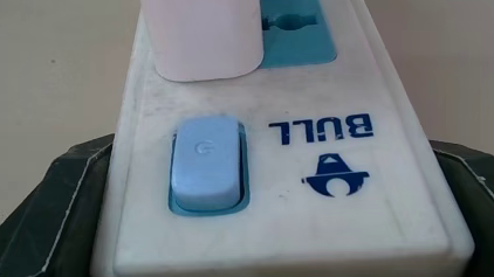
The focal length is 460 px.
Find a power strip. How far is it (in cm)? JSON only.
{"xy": [348, 235], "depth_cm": 6.6}
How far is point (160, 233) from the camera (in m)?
0.068
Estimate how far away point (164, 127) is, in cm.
8.3
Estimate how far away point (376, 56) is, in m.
0.093
